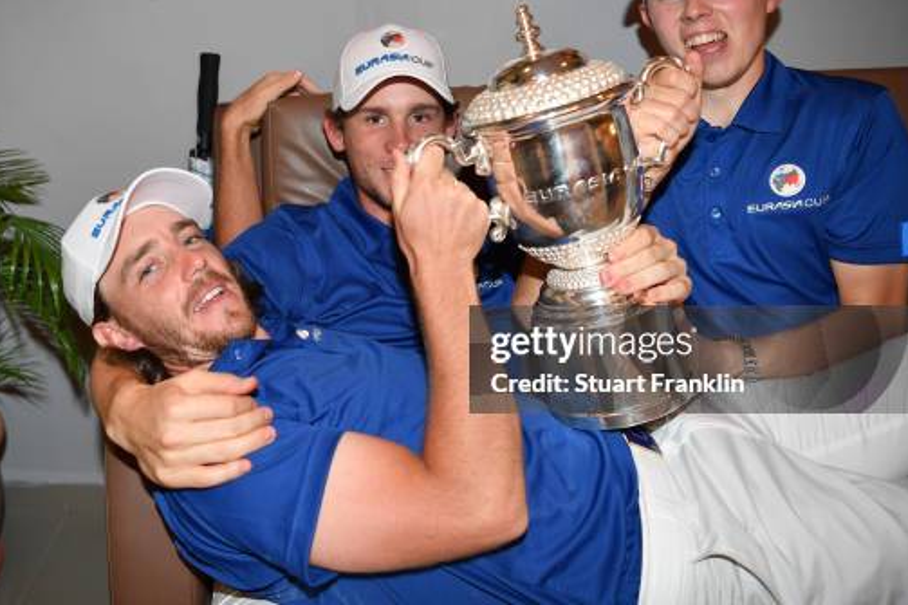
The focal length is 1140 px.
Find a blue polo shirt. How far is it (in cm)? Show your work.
Position in the image: (347, 269)
Edge pixels: (224, 251), (509, 298)
Span in the image = √((509 - 224)² + (298 - 251)²) = 289 px
Physical span ≈ 39.5 cm
Depth = focal length · physical span / span in the image = 1140 · 39.5 / 289 = 155.8 cm
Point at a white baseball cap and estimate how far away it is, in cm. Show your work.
Position in the image: (107, 226)
Edge pixels: (64, 277), (192, 174)
Span in the image = √((192 - 64)² + (277 - 174)²) = 164 px
Physical span ≈ 19.1 cm
Depth = focal length · physical span / span in the image = 1140 · 19.1 / 164 = 132.8 cm
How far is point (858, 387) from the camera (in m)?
1.34
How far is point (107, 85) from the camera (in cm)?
187.9
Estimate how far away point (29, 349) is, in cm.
201.7
